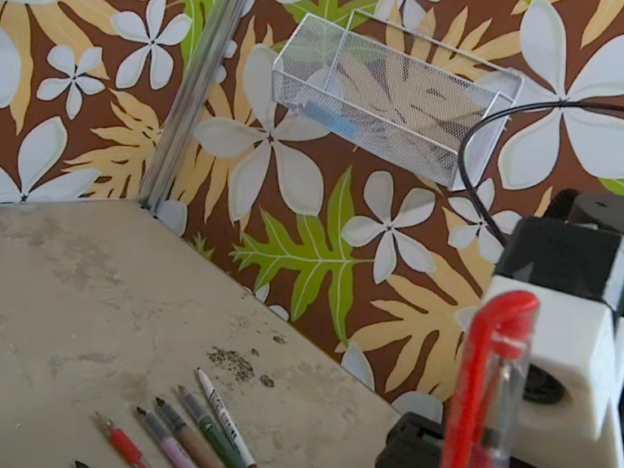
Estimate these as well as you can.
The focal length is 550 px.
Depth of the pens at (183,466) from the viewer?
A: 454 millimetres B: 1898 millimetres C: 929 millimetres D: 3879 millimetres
A: 454 millimetres
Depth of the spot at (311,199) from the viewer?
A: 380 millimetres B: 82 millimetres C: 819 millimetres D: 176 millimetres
C: 819 millimetres
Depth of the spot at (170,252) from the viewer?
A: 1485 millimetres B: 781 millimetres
B: 781 millimetres
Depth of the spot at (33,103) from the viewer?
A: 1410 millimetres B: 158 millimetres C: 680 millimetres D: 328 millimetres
C: 680 millimetres
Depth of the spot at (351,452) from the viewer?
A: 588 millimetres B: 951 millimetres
A: 588 millimetres
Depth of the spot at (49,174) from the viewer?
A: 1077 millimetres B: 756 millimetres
B: 756 millimetres
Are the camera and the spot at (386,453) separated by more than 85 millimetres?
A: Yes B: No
A: Yes
